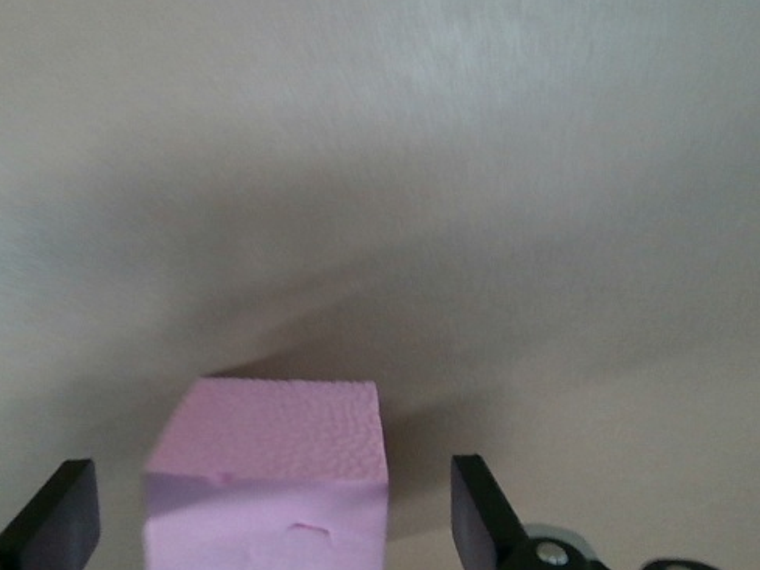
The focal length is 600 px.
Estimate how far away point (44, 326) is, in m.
0.194
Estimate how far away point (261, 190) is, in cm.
18.1
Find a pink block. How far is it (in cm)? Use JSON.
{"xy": [266, 476], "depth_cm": 13.8}
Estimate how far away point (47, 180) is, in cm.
18.4
